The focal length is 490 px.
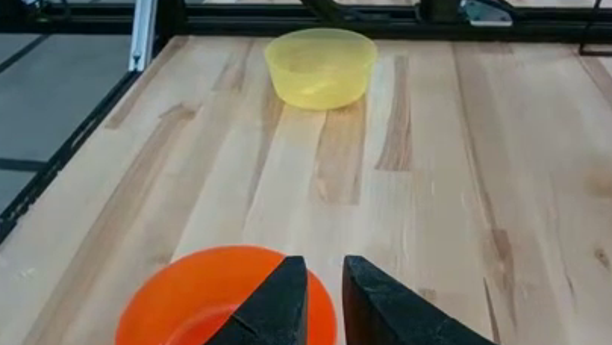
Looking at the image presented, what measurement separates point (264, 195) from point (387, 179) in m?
0.105

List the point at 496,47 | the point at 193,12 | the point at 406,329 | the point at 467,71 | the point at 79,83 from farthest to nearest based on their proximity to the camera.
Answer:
the point at 79,83 → the point at 193,12 → the point at 496,47 → the point at 467,71 → the point at 406,329

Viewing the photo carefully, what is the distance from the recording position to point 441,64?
1.963ft

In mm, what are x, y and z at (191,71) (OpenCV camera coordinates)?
(-139, -122, 601)

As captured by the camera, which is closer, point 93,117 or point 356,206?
point 356,206

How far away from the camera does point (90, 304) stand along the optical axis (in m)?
0.324

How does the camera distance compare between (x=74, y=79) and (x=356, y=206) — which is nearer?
(x=356, y=206)

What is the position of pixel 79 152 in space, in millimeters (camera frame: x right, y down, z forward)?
(-219, -20, 470)

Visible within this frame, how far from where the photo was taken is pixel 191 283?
30.1cm

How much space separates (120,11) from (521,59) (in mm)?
548

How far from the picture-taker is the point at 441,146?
0.463 m

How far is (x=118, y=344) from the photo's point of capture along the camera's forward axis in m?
0.256

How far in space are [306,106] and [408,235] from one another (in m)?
0.204

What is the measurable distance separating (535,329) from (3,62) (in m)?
2.924

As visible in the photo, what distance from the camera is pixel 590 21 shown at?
0.628 metres

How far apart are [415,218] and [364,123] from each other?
0.471 ft

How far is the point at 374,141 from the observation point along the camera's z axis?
1.552ft

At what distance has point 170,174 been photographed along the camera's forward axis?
0.439 meters

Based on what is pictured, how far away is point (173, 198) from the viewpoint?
1.350ft

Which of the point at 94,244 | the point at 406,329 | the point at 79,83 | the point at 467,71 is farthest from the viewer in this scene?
the point at 79,83

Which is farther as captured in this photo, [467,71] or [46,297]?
[467,71]

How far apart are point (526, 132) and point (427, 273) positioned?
21.3 centimetres

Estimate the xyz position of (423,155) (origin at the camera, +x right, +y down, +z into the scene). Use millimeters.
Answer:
(105, -15, 453)
